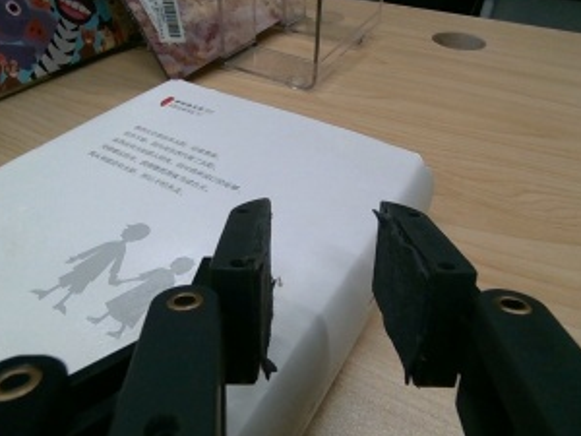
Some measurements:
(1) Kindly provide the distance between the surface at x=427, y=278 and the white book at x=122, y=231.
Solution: 0.11 metres
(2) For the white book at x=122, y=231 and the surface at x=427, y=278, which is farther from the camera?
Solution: the white book at x=122, y=231
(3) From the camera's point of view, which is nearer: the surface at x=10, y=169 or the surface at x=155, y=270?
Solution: the surface at x=155, y=270
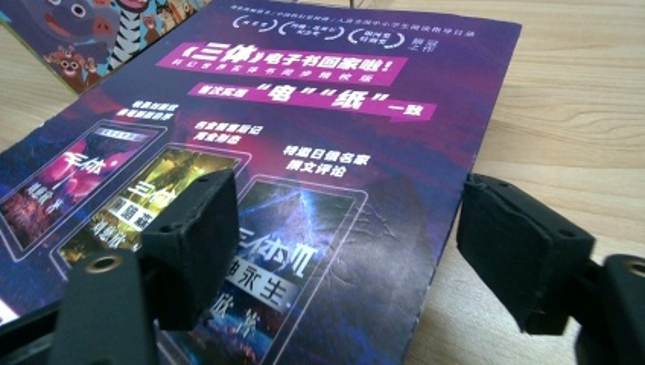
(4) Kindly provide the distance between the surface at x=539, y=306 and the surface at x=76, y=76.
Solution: 0.32 metres
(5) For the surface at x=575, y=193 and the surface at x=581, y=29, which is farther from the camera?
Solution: the surface at x=581, y=29
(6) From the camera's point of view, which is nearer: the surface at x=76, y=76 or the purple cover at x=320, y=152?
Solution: the purple cover at x=320, y=152
